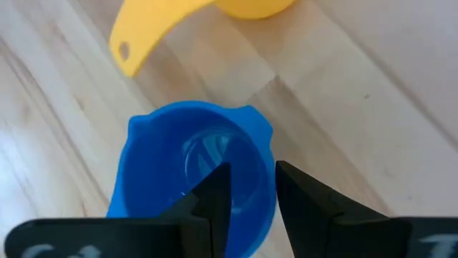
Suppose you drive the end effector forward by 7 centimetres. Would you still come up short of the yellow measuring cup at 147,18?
nope
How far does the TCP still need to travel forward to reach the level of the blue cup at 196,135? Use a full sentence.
Moving straight along its axis, the tool tip reaches the level of the blue cup at 196,135 after 3.8 centimetres.
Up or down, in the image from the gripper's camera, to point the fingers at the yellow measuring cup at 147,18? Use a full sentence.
Per the wrist feed, pointing the jaws at the yellow measuring cup at 147,18 needs a move up.
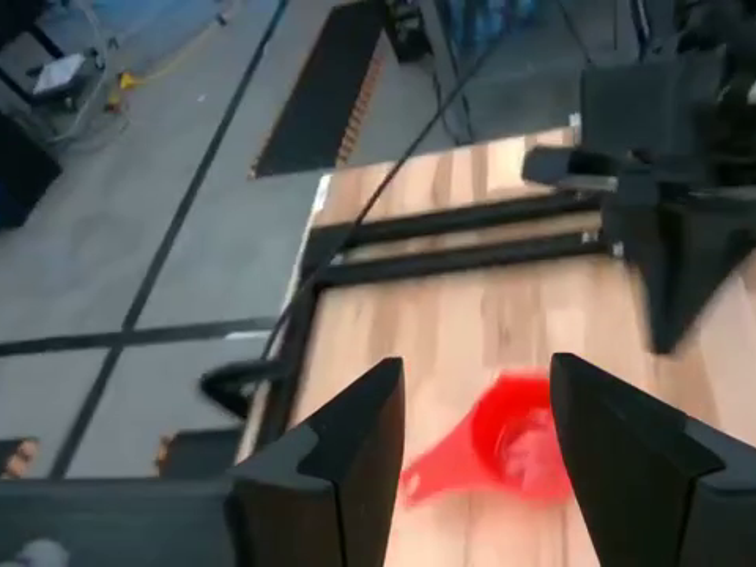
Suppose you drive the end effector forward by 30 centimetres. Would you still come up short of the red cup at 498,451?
nope
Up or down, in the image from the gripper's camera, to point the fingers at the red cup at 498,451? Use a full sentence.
Per the wrist feed, pointing the jaws at the red cup at 498,451 needs a move down.
